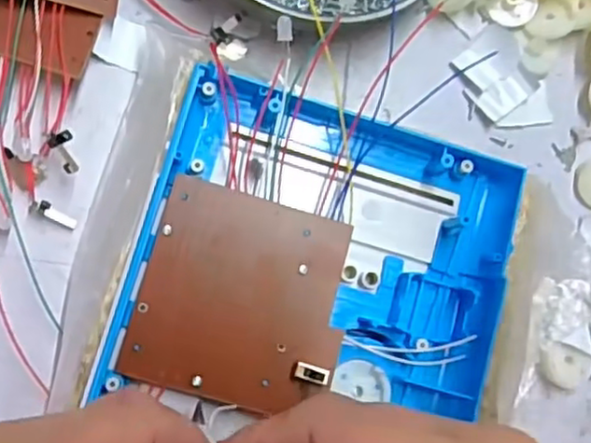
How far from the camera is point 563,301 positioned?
0.963ft

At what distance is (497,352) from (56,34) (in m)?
0.209

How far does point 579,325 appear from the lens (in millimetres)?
292

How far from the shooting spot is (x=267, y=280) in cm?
24.4

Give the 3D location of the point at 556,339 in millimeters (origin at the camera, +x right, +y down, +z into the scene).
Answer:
(111, 50, 292)

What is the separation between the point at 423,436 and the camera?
0.172 m

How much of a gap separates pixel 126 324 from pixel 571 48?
23.9cm

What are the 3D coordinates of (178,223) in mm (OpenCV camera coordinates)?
(-42, 1, 241)

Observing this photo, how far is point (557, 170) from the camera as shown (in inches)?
12.30

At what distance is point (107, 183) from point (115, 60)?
0.204 feet

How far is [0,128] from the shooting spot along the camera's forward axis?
261mm

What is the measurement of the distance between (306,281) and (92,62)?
0.129 meters

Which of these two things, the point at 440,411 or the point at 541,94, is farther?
the point at 541,94

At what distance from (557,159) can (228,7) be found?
0.164 metres

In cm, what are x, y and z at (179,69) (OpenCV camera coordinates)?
(-4.3, -5.7, 25.1)

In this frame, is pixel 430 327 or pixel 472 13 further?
pixel 472 13

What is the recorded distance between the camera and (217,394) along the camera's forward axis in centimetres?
23.5

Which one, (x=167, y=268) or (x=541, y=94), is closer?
(x=167, y=268)

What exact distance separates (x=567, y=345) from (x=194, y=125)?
18.3 cm

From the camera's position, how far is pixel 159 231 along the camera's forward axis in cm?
23.9

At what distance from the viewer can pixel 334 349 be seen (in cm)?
24.2
